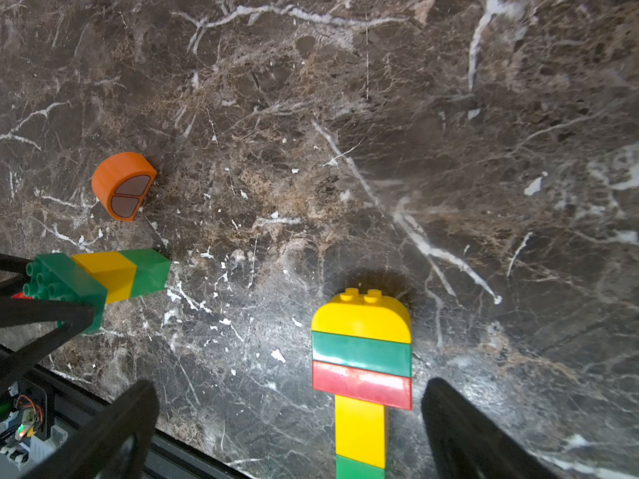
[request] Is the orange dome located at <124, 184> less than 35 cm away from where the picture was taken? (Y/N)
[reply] Y
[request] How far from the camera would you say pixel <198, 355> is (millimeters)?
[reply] 267 mm
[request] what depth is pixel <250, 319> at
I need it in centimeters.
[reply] 24.6 cm
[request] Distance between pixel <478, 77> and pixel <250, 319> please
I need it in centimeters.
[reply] 23.7 cm
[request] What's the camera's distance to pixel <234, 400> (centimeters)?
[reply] 25.6 cm
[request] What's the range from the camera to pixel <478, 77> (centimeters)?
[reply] 18.7 cm
